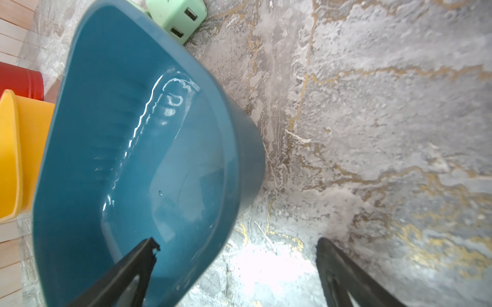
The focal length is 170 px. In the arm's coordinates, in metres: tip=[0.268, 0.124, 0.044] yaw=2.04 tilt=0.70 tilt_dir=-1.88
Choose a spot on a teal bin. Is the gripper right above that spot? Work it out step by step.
Teal bin: pixel (152, 166)
Going straight down, the gripper lands at: (262, 227)
Gap right in the image ≈ -0.120 m
Gap up in the image ≈ 0.035 m
Image right, in the arm's axes = (cos(yaw), sin(yaw)) = (cos(2.04), sin(2.04)) = (-0.452, 0.892)
Image up, in the arm's axes = (-sin(yaw), cos(yaw)) = (-0.892, -0.452)
Move = gap right · image right + gap up · image up = -0.120 · (-0.452, 0.892) + 0.035 · (-0.892, -0.452) = (0.023, -0.123) m
Target = tip + move = (0.268, 0.124) + (0.023, -0.123) = (0.291, 0.001) m
Length of the move = √(0.023² + (-0.123)²) = 0.125 m
Lined up (within 0.02 m)? 0.125 ≥ 0.02, so no
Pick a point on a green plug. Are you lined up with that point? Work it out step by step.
Green plug: pixel (178, 16)
Going straight down, the gripper lands at: (262, 227)
Gap right in the image ≈ -0.060 m
Gap up in the image ≈ 0.148 m
Image right, in the arm's axes = (cos(yaw), sin(yaw)) = (cos(2.04), sin(2.04)) = (-0.452, 0.892)
Image up, in the arm's axes = (-sin(yaw), cos(yaw)) = (-0.892, -0.452)
Move = gap right · image right + gap up · image up = -0.060 · (-0.452, 0.892) + 0.148 · (-0.892, -0.452) = (-0.105, -0.120) m
Target = tip + move = (0.268, 0.124) + (-0.105, -0.120) = (0.163, 0.004) m
Length of the move = √((-0.105)² + (-0.120)²) = 0.159 m
Lined up (within 0.02 m)? 0.159 ≥ 0.02, so no
